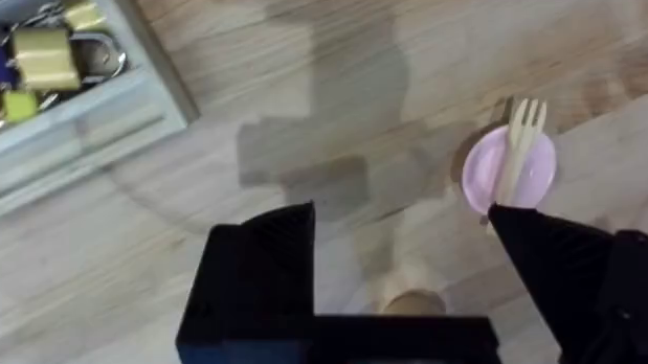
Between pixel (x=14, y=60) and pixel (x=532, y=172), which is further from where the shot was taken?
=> pixel (x=532, y=172)
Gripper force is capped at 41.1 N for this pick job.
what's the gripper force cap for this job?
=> 41.1 N
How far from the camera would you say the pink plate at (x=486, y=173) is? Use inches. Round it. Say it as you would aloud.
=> twelve inches
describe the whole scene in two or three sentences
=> The view looks down on a light wood-grain surface with dark shadows cast across it. A pale grey box holding brass-coloured padlocks sits at the upper left, and a small pink dish with a pale fork across it is on the right. Black gripper parts fill much of the bottom edge, with a tan rounded object partly visible between them.
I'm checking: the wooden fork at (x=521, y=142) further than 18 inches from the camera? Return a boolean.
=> false
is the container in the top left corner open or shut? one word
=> Open
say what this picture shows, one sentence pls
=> A black gripper is over a wooden surface with a fork lying across a small pink dish and a box of padlocks in the corner.
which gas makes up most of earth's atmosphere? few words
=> Nitrogen
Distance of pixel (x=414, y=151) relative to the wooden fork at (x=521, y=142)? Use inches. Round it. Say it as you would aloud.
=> three inches
